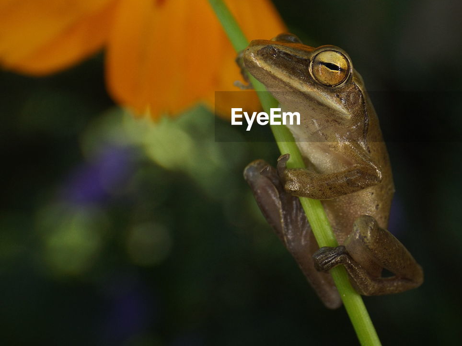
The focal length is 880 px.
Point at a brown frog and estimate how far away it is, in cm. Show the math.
Pixel: (329, 170)
Opposite edges: (287, 33), (366, 295)
Size in the image = √((366 - 287)² + (295 - 33)²) = 274 px
Real size ≈ 3.5 cm
Depth = focal length × real size / size in the image = 880 × 3.5 / 274 = 11.2 cm
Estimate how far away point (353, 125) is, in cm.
11.6
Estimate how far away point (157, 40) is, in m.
0.142
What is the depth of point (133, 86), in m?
0.139
